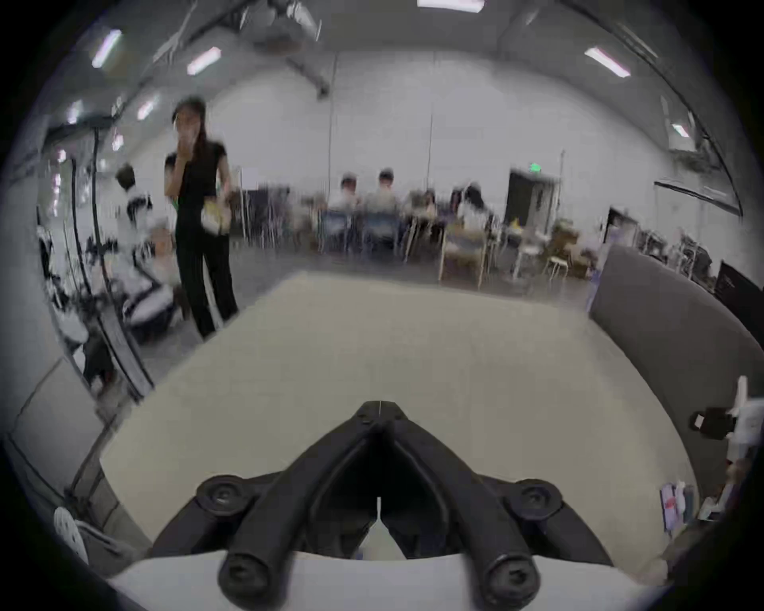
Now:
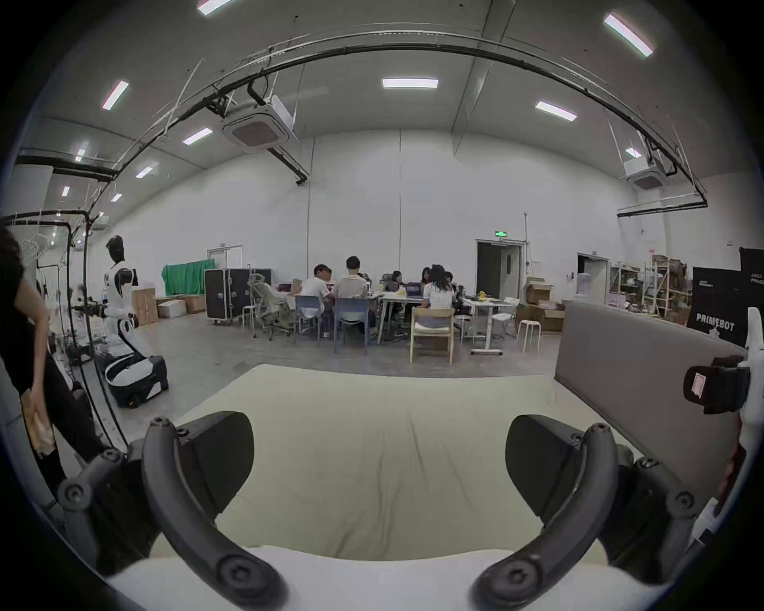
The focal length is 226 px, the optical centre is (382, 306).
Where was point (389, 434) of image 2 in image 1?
[444, 346]
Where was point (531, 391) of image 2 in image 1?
[568, 325]
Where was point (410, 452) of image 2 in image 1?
[467, 366]
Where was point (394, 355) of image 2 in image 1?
[421, 275]
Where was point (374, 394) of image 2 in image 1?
[420, 306]
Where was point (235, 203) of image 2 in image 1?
[250, 124]
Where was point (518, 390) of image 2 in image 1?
[557, 321]
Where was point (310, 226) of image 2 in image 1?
[333, 142]
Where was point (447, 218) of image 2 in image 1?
[481, 143]
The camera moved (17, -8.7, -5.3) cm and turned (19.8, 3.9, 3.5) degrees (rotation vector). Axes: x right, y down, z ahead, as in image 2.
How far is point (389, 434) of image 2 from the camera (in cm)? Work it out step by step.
In image 1: (444, 346)
Lens distortion: too large to triangulate
Depth by eye: about 80.4 cm
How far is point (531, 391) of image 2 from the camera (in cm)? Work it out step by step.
In image 1: (568, 325)
Lens distortion: too large to triangulate
Depth by eye: about 104.0 cm
